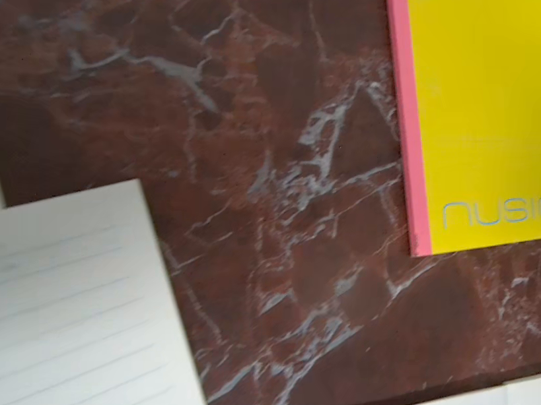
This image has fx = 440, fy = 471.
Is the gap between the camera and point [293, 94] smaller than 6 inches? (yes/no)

No.

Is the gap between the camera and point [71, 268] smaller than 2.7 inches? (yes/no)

No.

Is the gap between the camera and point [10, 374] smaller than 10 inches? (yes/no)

Yes.

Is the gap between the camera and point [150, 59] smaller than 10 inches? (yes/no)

Yes.

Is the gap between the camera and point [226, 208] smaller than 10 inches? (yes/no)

Yes.

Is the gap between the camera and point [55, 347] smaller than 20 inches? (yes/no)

Yes.

